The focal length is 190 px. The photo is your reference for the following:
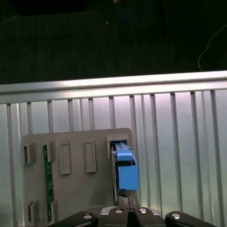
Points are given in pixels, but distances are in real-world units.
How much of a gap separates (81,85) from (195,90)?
0.722ft

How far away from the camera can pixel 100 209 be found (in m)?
0.339

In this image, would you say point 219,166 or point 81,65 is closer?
point 219,166

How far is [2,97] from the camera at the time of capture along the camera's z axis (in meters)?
0.355

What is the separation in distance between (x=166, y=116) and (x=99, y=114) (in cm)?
13.0

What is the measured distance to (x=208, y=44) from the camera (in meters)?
1.176

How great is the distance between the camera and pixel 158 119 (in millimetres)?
360

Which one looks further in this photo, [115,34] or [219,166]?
[115,34]

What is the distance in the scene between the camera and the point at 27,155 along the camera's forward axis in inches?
12.73

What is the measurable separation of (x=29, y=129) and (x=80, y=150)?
0.350 ft

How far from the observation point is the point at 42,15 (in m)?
1.154

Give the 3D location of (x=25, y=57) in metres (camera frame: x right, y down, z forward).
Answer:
(-0.542, -0.348, 1.148)

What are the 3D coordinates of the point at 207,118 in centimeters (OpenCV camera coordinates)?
(18.4, 0.9, 36.2)

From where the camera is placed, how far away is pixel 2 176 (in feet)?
1.154

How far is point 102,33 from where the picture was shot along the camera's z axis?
1156mm

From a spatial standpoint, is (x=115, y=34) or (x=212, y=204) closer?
(x=212, y=204)

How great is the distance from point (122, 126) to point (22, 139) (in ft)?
0.633
